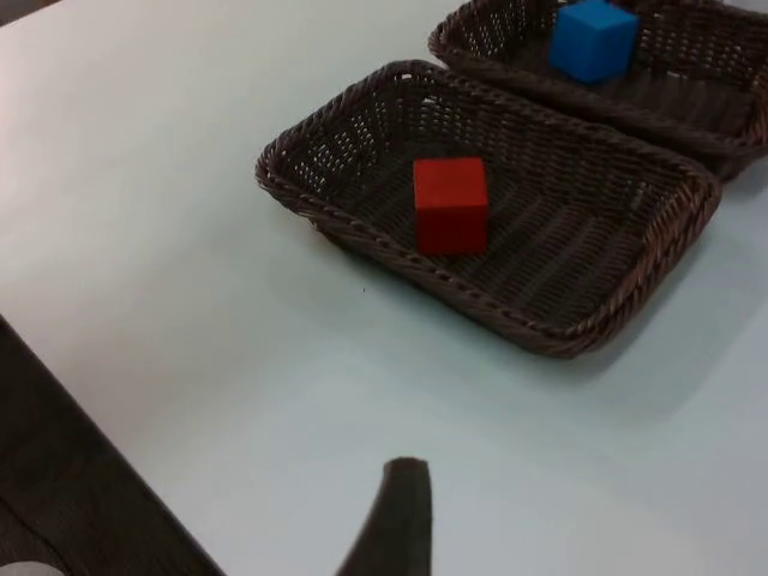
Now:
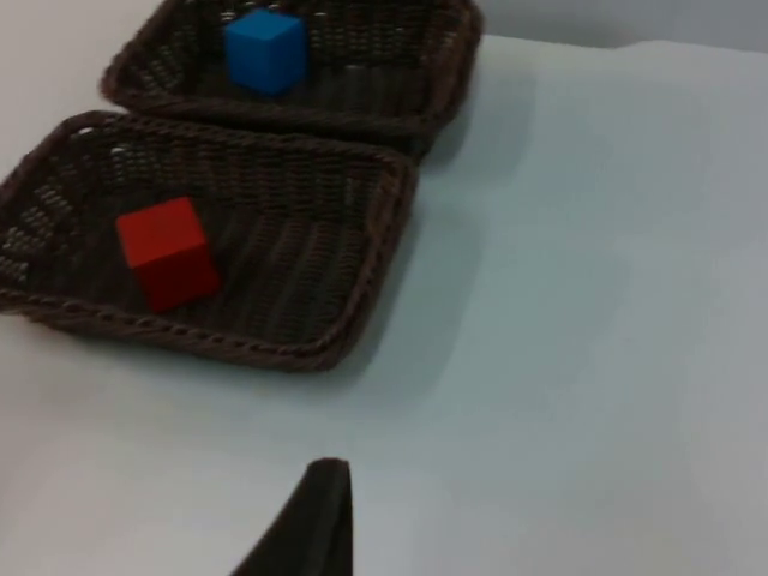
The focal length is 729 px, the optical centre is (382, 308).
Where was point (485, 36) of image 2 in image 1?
out of view
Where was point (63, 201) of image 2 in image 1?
[368, 133]
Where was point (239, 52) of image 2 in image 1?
[567, 35]
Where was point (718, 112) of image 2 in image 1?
out of view
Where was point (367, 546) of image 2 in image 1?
[557, 536]
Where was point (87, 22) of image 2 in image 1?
out of view
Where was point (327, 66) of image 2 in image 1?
[647, 68]
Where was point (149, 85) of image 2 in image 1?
[472, 48]
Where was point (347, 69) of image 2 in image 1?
[668, 75]
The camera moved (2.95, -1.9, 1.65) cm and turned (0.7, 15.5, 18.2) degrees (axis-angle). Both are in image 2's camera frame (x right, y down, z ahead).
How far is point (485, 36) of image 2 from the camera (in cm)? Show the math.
In image 1: out of view, so can't triangulate
Depth ≈ 73.3 cm
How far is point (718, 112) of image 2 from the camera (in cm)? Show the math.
In image 1: out of view, so can't triangulate
Depth ≈ 62.5 cm
